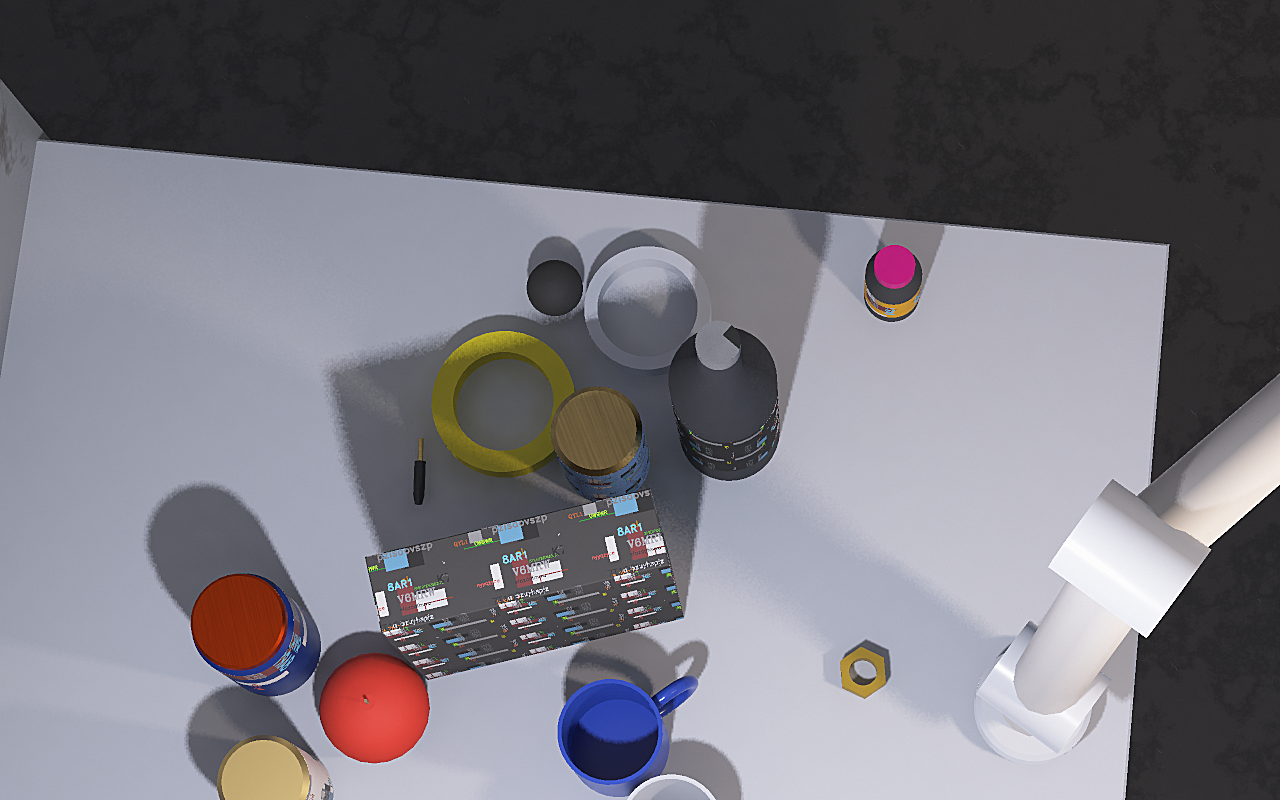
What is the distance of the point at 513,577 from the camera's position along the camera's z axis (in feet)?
6.89

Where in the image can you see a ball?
(554,288)

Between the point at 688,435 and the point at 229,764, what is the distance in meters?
0.40

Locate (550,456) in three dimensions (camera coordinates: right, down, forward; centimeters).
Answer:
(-6.7, 4.2, 236.7)

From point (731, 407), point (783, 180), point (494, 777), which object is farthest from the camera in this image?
point (783, 180)

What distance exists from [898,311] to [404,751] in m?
0.49

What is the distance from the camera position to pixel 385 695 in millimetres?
2278

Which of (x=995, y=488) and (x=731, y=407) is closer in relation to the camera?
(x=731, y=407)

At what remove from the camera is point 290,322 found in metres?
2.41

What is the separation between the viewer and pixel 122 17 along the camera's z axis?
10.512 feet

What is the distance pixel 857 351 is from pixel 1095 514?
0.60 metres

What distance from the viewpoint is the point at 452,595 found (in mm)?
2101

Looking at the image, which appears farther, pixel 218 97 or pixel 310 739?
pixel 218 97

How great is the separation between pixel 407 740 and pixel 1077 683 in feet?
1.69

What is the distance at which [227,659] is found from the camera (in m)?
2.21

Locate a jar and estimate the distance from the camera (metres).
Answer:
(255, 634), 2.211 metres

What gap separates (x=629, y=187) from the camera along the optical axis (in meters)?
3.14

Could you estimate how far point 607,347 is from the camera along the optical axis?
7.783ft

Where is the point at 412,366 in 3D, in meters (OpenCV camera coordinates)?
(-0.174, -0.026, 2.402)
